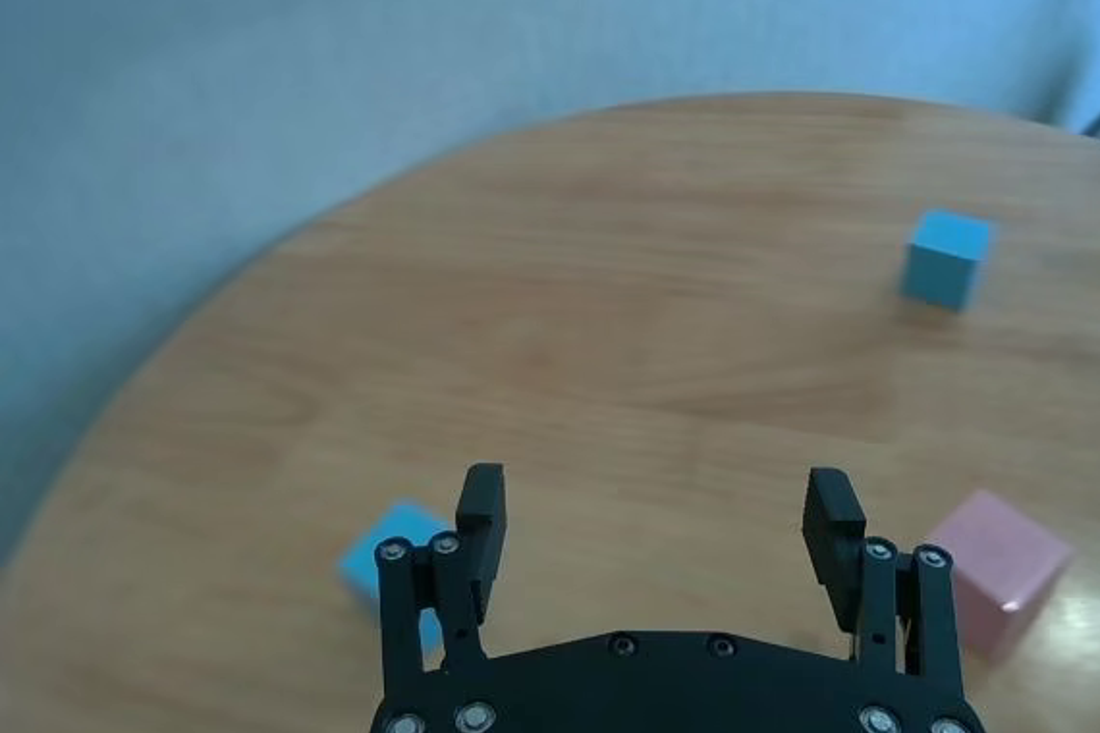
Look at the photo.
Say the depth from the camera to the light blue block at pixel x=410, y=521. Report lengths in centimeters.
The depth is 25 cm.

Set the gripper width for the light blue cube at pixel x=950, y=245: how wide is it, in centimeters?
Close to 3 cm.

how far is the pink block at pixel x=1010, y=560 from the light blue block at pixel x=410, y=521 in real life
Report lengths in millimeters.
About 185 mm, straight-line.

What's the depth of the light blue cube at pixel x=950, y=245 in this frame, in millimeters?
It's 333 mm away.

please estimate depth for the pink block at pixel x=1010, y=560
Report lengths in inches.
Somewhere near 9 in.

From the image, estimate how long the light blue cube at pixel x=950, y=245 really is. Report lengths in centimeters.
4 cm or so.

